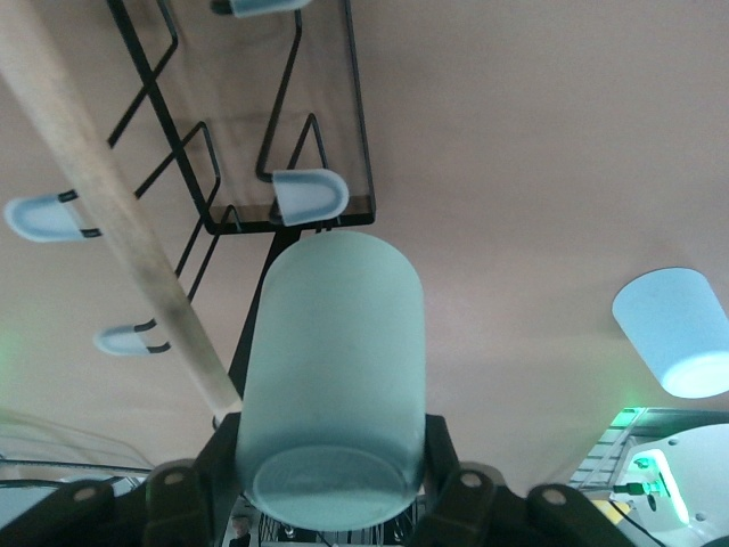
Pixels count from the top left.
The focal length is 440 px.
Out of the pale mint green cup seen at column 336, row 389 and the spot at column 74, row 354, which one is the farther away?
spot at column 74, row 354
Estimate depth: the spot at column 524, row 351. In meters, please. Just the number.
0.439
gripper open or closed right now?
It's not fully closed, the jaws are apart.
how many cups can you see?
There are two cups in view.
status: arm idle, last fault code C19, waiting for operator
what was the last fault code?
fault code C19
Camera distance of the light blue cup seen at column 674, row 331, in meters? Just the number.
0.328
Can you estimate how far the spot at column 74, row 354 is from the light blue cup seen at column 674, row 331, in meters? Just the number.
0.569
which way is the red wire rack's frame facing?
the rack is black, not red
